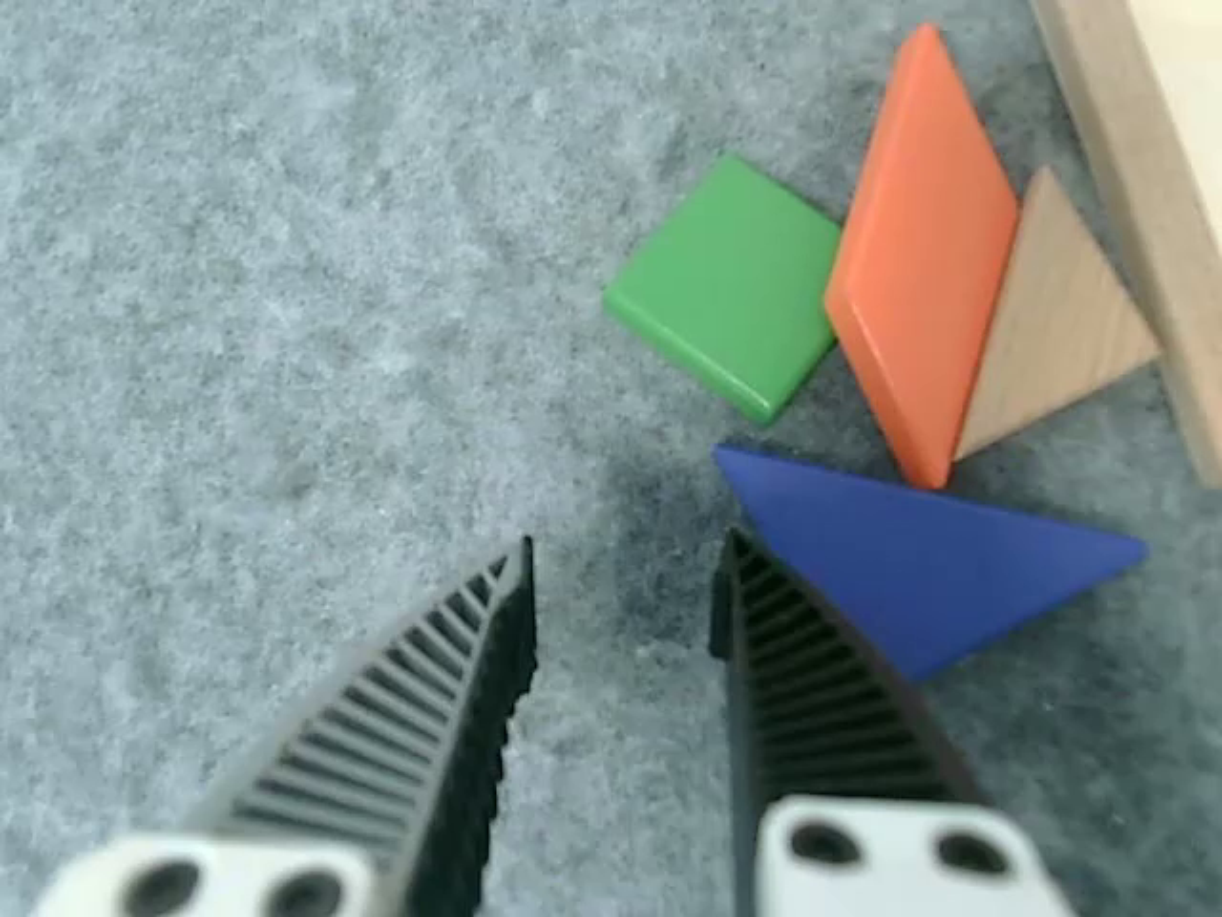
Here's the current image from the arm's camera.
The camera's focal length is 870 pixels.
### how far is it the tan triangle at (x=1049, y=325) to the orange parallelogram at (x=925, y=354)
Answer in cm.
1.9 centimeters.

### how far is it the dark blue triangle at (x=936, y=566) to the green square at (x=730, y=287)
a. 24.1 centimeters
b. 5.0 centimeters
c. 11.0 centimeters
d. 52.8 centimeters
b

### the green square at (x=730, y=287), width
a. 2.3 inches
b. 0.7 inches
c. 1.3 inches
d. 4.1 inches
c

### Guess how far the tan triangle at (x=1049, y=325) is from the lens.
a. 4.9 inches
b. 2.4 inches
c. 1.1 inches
a

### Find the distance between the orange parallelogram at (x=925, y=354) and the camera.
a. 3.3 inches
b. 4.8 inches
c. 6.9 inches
b

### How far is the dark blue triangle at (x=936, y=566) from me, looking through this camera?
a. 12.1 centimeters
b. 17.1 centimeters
a

